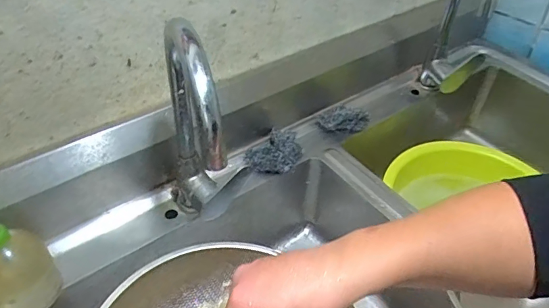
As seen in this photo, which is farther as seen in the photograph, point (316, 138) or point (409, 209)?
point (316, 138)

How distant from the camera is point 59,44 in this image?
0.540m

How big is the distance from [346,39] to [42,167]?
0.574 meters

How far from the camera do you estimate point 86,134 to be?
621mm

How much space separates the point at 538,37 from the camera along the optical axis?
103.6 centimetres

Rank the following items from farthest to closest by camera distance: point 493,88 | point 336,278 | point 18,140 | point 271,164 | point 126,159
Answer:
point 493,88 → point 271,164 → point 126,159 → point 18,140 → point 336,278

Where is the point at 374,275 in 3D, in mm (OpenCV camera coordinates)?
(77, 93, 342)

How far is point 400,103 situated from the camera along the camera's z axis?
3.104 ft

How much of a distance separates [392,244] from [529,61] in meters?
0.907

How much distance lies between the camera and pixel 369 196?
73.0 centimetres

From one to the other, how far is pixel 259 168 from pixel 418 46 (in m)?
0.463

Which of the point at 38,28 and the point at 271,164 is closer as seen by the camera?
the point at 38,28

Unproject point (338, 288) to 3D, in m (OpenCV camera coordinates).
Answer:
(0.049, 0.103, 0.340)

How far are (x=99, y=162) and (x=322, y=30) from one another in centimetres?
44.6

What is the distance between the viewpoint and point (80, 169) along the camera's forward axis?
2.021ft

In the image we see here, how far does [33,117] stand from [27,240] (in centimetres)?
15.4

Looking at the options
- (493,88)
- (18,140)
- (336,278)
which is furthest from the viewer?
(493,88)

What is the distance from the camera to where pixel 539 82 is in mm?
1015

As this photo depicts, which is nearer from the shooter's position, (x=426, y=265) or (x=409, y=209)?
(x=426, y=265)

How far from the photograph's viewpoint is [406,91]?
97.2 cm

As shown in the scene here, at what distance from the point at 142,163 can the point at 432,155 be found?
62.1 centimetres

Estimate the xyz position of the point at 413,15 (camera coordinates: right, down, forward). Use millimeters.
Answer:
(297, -297, 951)

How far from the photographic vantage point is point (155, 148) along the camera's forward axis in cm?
66.8
